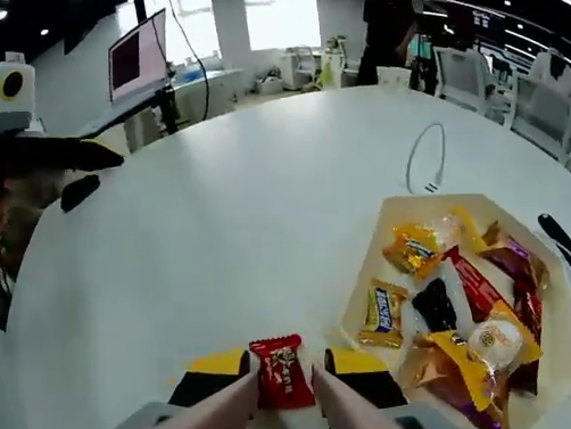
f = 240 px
For this image, determine the depth of the spot at <458, 231>. I need it in mm. Digits only.
=> 157
For this image, determine the depth of the spot at <450, 154>. I need it in mm. Digits only.
=> 307
For this image, determine the depth of the spot at <364, 275>. I need it in mm. Digits only.
=> 135
For this image, determine the depth of the spot at <104, 306>. I need it in mm. Digits only.
=> 160
